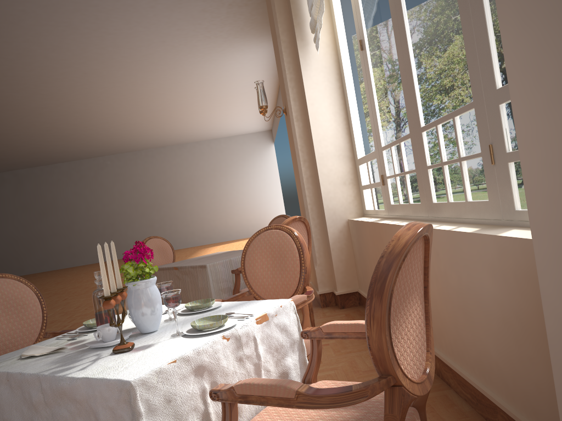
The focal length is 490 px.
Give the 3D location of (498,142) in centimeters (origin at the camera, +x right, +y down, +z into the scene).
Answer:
(82, -28, 185)

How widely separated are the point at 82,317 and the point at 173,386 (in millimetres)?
5700

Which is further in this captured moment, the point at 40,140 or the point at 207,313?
the point at 40,140

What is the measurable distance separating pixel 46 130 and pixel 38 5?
745 cm

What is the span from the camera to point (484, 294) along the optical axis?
72.2 inches

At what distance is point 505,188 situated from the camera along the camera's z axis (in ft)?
6.08

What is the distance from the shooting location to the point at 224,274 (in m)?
3.73

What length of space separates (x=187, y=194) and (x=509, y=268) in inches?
700

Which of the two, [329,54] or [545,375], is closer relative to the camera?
[545,375]

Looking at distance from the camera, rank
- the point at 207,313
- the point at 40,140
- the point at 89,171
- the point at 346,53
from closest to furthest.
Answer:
the point at 207,313
the point at 346,53
the point at 40,140
the point at 89,171

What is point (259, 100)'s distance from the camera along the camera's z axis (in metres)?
4.72

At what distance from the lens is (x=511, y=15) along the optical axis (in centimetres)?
76

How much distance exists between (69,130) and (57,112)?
214 cm

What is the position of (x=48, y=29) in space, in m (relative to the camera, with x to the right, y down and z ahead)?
(-3.28, -2.63, 6.85)

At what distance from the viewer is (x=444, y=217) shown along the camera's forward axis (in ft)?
8.21

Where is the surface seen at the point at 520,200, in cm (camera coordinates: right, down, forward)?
(87, -6, 178)

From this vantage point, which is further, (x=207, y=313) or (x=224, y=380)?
(x=207, y=313)

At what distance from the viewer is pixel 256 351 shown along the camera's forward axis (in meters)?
1.54

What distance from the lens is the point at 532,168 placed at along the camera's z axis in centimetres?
77

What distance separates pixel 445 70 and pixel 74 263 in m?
18.7

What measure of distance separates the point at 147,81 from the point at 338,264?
7284 millimetres

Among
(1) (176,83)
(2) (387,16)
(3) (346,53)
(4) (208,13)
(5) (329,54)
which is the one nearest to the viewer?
(2) (387,16)

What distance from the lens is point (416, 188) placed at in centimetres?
290
